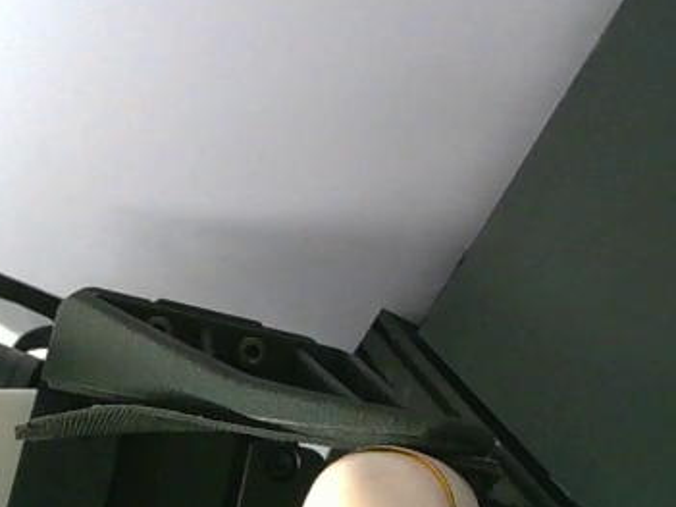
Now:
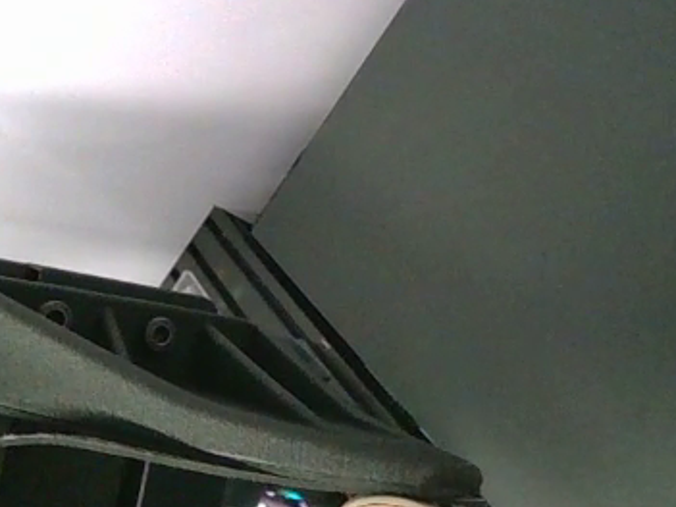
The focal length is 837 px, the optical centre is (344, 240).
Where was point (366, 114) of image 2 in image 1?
[527, 211]
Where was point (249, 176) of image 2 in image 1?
[412, 279]
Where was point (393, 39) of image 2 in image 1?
[550, 137]
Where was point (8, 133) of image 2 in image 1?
[188, 245]
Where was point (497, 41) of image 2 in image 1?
[657, 130]
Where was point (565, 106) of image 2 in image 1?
out of view
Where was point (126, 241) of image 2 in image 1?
hidden
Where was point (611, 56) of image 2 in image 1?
out of view
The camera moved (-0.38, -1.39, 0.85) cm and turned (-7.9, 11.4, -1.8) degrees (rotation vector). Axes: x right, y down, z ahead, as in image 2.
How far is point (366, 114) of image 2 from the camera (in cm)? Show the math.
Same point in image 1: (527, 211)
Lens distortion: small
With the camera's turn undone = (527, 211) rotated by (7.9, -11.4, 1.8) degrees = (361, 99)
Parallax in y = 99 - 114 = -15 px
Pixels from centre = 99 - 240 = -141 px
Depth = (focal length * move down - pixels from centre * move ahead) / parallax = (837 * (-1.39) - (-141) * 0.85) / (-15) = (-1163.43 - (-119.85)) / (-15) = -1043.58 / (-15) = 69.6 cm
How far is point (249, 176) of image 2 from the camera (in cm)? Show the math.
Same point in image 1: (412, 279)
Lens distortion: small
With the camera's turn undone = (412, 279) rotated by (7.9, -11.4, 1.8) degrees = (245, 162)
Parallax in y = 162 - 176 = -14 px
Pixels from centre = 162 - 240 = -78 px
Depth = (focal length * move down - pixels from centre * move ahead) / parallax = (837 * (-1.39) - (-78) * 0.85) / (-14) = (-1163.43 - (-66.3)) / (-14) = -1097.13 / (-14) = 78.4 cm
